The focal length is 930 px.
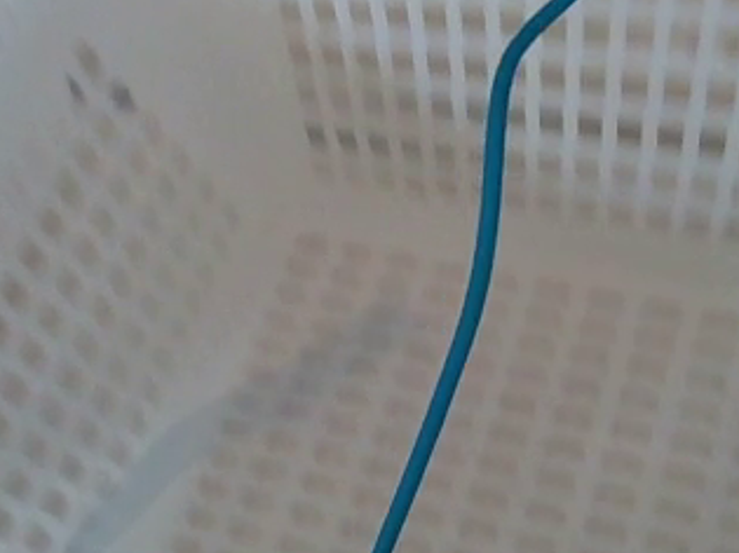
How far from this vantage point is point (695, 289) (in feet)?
0.864

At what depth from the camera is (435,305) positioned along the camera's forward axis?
0.280 metres

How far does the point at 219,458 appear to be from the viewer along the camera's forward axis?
10.61 inches

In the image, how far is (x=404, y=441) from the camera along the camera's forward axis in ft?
0.851

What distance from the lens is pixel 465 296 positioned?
0.902 feet

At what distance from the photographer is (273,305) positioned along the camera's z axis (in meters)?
0.293

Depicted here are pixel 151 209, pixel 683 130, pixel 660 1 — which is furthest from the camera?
pixel 151 209

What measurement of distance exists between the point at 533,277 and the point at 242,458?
102mm

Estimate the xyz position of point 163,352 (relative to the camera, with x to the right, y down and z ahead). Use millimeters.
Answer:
(-61, 23, 272)

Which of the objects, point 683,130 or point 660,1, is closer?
point 660,1

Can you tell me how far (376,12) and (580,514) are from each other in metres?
0.142

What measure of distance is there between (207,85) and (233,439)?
0.338 ft

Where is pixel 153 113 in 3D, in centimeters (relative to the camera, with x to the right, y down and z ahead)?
(-6.0, -4.5, 25.8)

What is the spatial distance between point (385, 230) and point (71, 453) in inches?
4.64

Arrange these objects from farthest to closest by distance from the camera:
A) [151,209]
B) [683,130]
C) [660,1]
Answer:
[151,209]
[683,130]
[660,1]

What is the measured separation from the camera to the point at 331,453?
10.33 inches

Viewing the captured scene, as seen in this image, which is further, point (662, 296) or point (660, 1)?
point (662, 296)

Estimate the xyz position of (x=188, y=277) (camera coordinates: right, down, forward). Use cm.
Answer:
(-5.4, 0.1, 27.7)

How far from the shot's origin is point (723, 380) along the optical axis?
249mm

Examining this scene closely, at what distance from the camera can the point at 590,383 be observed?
0.841 feet

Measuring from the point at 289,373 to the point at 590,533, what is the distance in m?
0.100

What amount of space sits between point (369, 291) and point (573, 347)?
0.065 m
